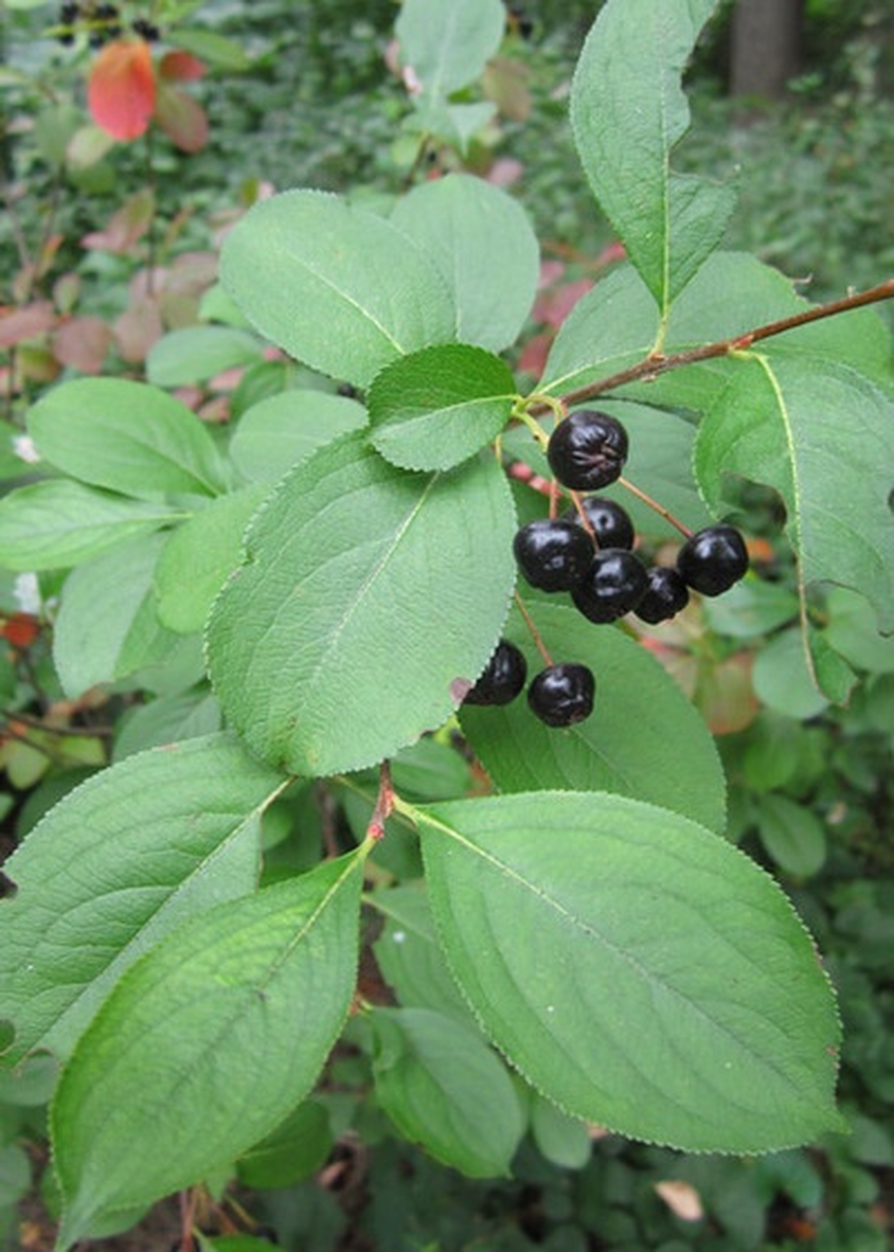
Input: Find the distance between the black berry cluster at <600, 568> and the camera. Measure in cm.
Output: 19.9cm or so.
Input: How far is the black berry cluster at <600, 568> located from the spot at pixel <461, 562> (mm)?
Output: Around 16mm, point to point.
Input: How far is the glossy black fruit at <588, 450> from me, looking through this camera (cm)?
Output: It's 19.3cm away.
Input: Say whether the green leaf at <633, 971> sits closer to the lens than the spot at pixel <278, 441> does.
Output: yes
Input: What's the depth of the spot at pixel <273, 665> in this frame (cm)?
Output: Roughly 19.5cm.
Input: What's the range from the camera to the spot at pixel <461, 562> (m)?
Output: I'd say 0.196m.
